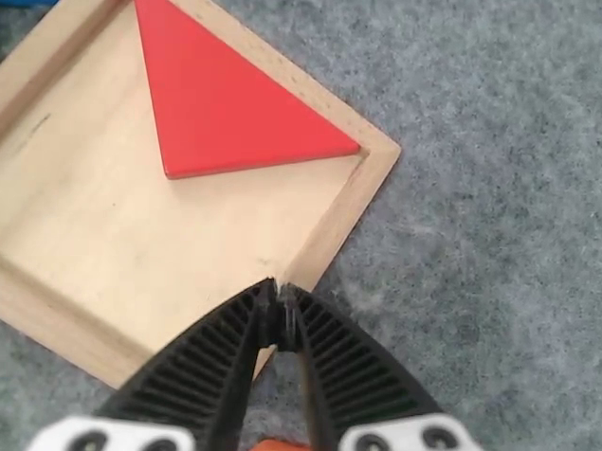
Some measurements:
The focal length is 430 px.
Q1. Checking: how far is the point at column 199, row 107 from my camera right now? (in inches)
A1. ~5.8 in.

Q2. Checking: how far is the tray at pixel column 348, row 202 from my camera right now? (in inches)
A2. ~6.1 in.

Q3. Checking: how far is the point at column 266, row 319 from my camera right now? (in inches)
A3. ~4.5 in.

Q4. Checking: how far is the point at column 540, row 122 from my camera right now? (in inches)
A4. ~7.2 in.

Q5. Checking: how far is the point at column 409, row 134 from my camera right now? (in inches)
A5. ~6.7 in.

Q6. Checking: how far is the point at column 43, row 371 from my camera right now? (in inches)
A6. ~5.4 in.

